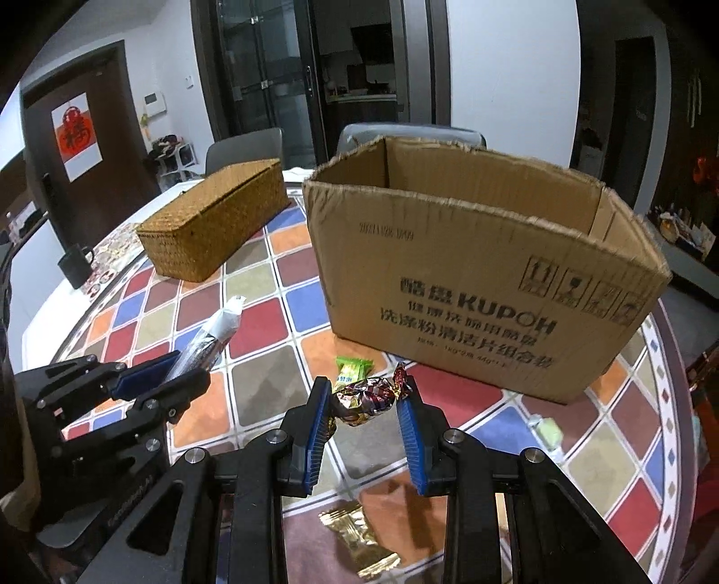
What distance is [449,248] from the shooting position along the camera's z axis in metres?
0.138

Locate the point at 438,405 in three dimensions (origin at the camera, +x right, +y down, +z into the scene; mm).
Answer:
(59, 76, 206)

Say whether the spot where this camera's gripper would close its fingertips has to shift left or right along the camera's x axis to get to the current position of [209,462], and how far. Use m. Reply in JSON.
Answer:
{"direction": "left", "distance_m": 0.046}

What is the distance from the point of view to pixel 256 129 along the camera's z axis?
1.471 meters

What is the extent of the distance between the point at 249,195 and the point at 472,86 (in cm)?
110.6

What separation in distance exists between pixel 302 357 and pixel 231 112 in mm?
2007

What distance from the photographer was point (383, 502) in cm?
15.7

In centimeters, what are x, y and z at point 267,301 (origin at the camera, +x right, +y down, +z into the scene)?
(-11.2, -0.9, 30.7)

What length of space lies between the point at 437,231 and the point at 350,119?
351.5 cm

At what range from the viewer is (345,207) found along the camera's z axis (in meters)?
0.149

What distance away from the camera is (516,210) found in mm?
228

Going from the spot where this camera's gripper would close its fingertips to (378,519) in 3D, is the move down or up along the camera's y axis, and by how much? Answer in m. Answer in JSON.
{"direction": "down", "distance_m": 0.106}

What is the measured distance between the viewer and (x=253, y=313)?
0.969 feet

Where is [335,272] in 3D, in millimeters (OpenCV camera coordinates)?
(-20, -26, 192)

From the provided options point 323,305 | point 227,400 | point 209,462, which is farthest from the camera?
point 323,305

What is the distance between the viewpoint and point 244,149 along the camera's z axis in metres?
0.764

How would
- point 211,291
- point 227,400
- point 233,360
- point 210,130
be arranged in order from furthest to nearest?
point 210,130 > point 211,291 > point 233,360 > point 227,400

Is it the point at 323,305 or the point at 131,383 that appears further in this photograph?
the point at 323,305

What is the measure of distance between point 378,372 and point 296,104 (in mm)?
3244

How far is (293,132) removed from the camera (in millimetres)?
1645

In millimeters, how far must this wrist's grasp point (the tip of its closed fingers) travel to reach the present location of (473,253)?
86

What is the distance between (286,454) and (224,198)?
382 millimetres

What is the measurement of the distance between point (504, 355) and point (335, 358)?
0.144 m

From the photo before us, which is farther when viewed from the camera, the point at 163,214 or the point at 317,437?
the point at 163,214

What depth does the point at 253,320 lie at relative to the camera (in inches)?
11.30

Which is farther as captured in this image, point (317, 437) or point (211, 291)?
point (211, 291)

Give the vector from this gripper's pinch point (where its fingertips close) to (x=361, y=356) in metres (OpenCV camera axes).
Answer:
(-0.004, 0.005, 0.117)
